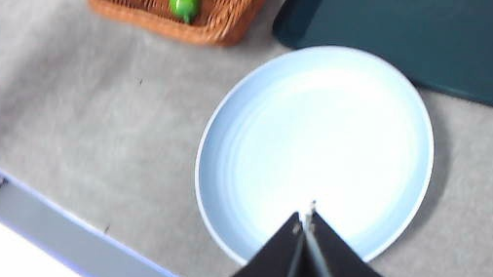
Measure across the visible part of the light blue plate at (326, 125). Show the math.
Real size ≈ 19.7 cm
Edge pixels: (197, 157), (433, 151)
Size in pixels = √((433 - 197)² + (157 - 151)²) = 236 px
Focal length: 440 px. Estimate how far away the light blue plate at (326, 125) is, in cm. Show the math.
Distance from the camera = focal length × real size / size in pixels = 440 × 19.7 / 236 = 36.7 cm
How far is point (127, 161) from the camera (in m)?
0.442
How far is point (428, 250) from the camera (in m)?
0.320
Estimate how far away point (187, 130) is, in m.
0.435
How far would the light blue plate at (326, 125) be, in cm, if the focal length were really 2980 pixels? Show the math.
Distance from the camera = focal length × real size / size in pixels = 2980 × 19.7 / 236 = 248.8 cm
